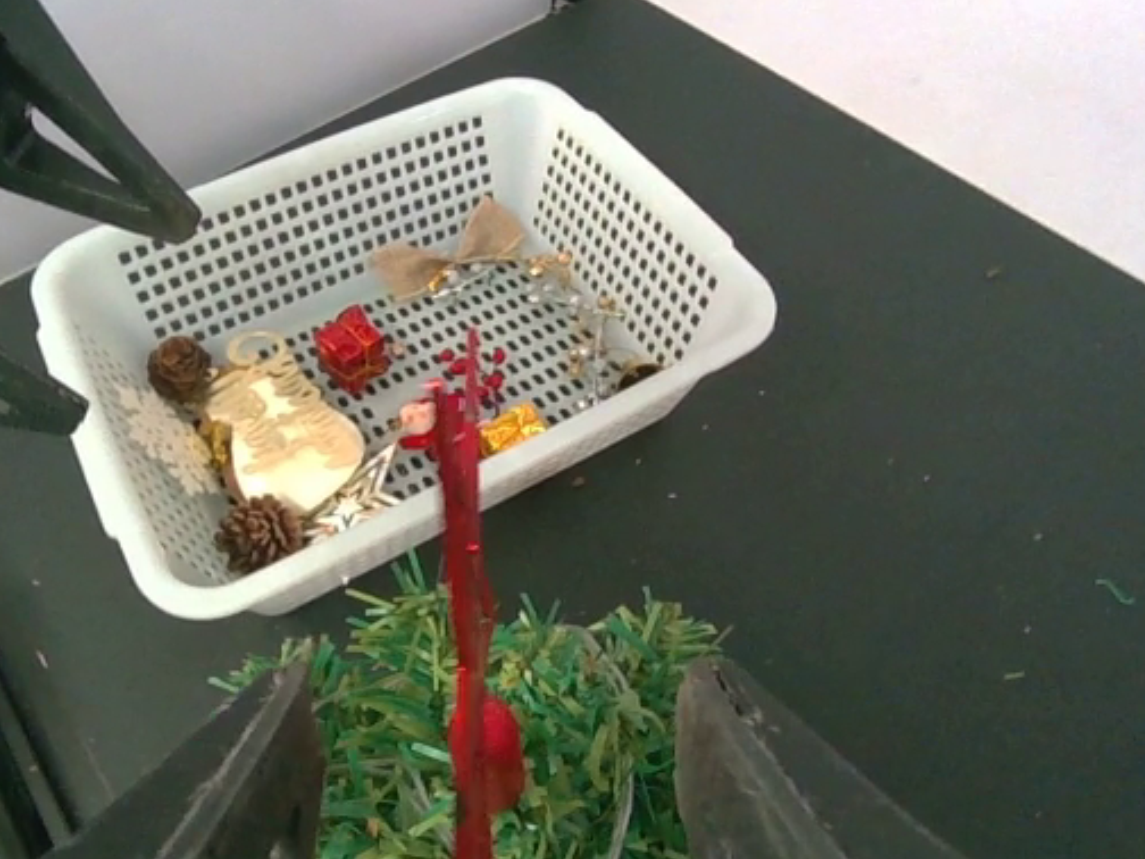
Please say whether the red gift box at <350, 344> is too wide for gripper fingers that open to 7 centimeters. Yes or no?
no
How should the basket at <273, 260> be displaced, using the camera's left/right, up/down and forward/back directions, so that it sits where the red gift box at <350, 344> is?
5.5 centimeters to the right, 5.6 centimeters down, 3.4 centimeters back
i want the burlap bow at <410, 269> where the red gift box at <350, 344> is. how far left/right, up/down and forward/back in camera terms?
3.1 centimeters to the left, 5.4 centimeters down, 6.0 centimeters back
